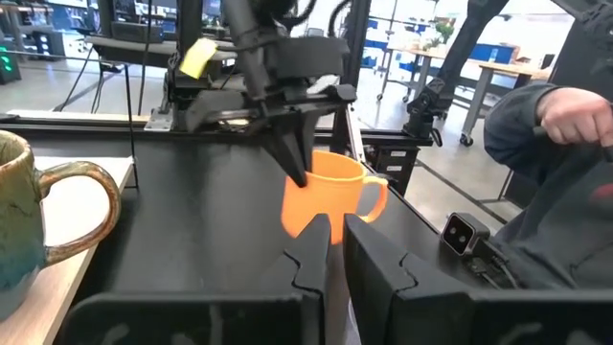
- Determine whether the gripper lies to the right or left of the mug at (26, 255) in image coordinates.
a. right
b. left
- a
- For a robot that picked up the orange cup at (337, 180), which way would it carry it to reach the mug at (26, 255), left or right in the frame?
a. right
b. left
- b
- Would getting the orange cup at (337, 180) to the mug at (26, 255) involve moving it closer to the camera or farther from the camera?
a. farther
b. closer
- b
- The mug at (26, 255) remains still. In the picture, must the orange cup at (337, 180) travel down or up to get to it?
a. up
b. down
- b
